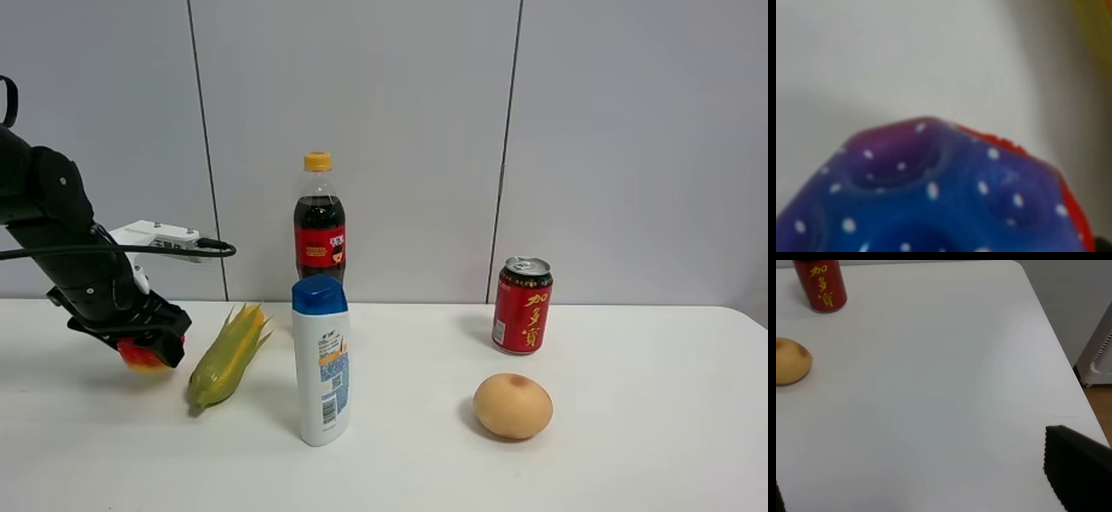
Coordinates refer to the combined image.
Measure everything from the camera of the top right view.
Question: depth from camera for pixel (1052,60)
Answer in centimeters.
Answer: 14.7 cm

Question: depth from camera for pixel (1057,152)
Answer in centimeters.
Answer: 14.3 cm

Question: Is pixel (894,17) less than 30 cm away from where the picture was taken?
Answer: yes

